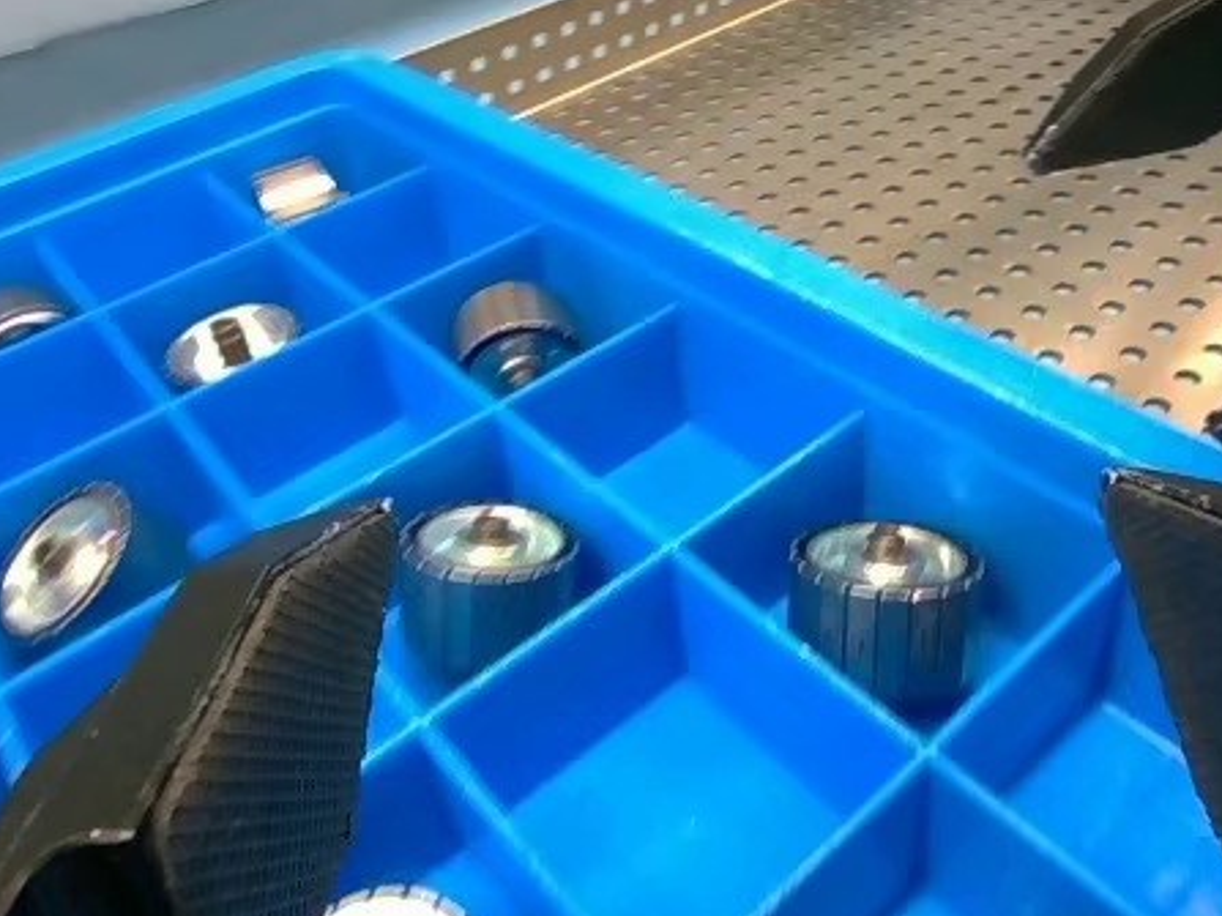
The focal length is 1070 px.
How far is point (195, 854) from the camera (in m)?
0.063
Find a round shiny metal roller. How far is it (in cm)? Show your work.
Position in the image: (884, 591)
Edges: (790, 607), (972, 619)
Apparent size = √((972 − 790)² + (619 − 607)²) = 182 px
Physical size ≈ 3.2 cm
Distance = focal length × physical size / apparent size = 1070 × 3.2 / 182 = 18.8 cm
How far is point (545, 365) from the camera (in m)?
0.253
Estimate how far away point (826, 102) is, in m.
0.435
